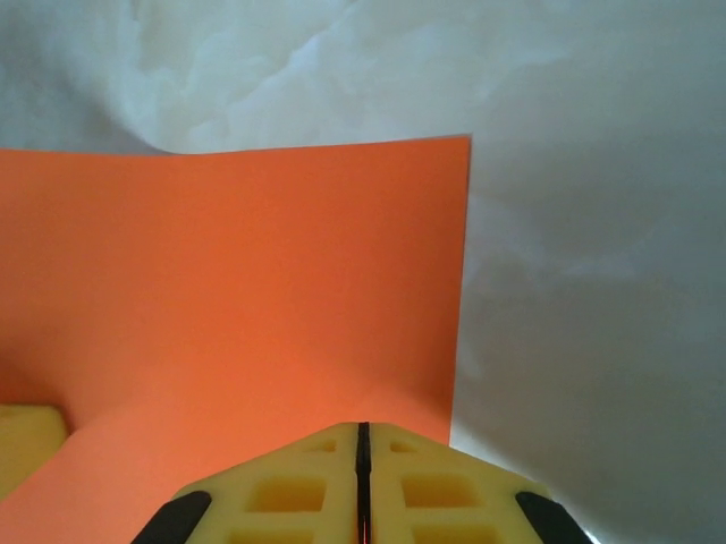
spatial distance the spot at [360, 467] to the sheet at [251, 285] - 7 cm
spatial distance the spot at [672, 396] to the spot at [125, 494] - 17 cm
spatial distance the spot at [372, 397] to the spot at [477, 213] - 5 cm
